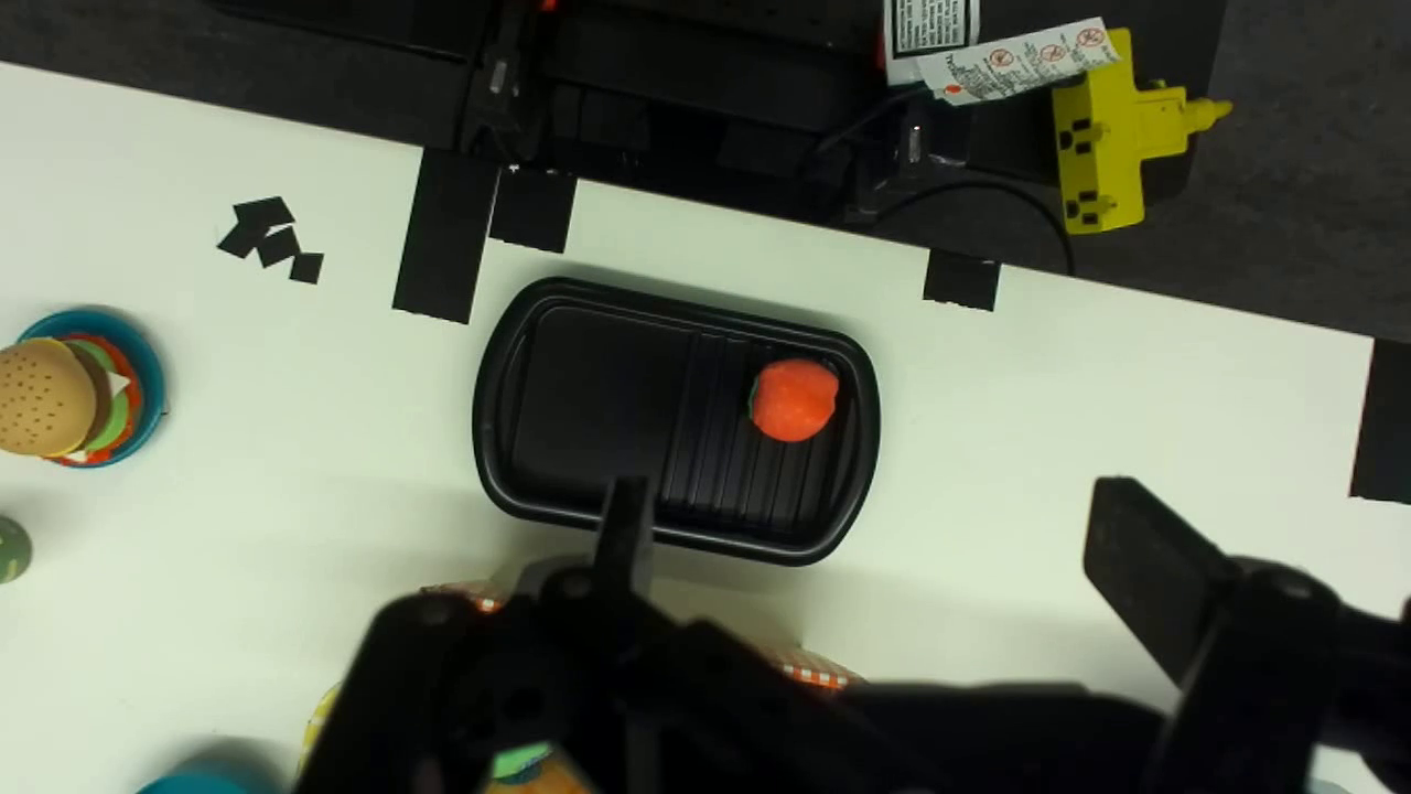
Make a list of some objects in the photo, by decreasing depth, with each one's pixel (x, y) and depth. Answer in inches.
- black tape piece: [961, 279]; 21.3 in
- black tray: [581, 386]; 21.1 in
- black tape piece: [532, 208]; 20.9 in
- black tape piece: [454, 199]; 20.8 in
- black tape piece: [305, 267]; 20.8 in
- black tape piece: [281, 245]; 20.8 in
- black tape piece: [241, 239]; 20.7 in
- black tape piece: [273, 211]; 20.7 in
- blue bowl: [146, 364]; 20.4 in
- toy hamburger: [81, 388]; 18.5 in
- yellow power splitter: [1106, 126]; 17.4 in

